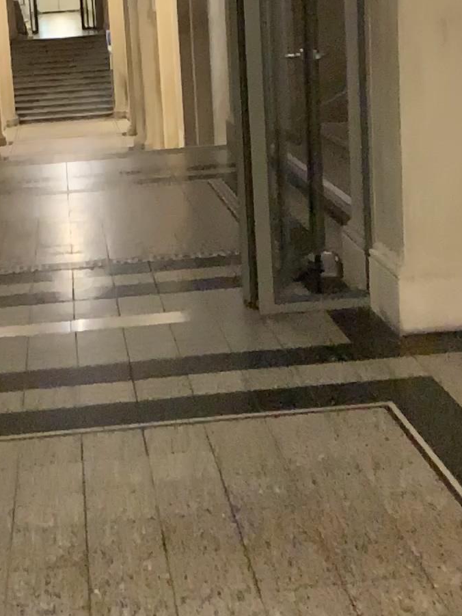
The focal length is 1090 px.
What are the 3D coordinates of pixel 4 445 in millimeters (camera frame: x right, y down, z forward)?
(-733, 443, 3559)

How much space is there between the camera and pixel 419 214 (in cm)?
442

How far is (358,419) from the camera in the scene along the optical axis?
12.0 feet

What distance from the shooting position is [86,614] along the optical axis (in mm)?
2621

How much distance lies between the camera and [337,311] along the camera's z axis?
4.75 meters

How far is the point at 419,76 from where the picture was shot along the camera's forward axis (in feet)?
14.0

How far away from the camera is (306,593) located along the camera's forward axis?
2.69 metres

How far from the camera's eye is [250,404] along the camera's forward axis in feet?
12.6

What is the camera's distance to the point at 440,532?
116 inches

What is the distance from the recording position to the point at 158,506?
10.3ft
